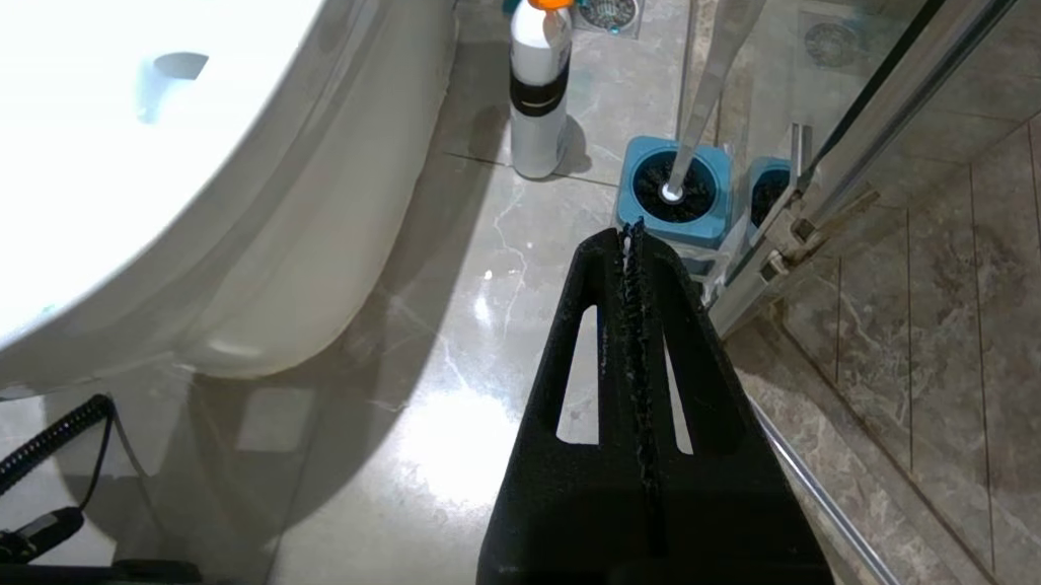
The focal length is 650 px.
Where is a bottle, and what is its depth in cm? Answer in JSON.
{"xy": [539, 22], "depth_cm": 60.0}
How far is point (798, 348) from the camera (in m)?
0.70
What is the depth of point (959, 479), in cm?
65.9
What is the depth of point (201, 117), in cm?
35.2
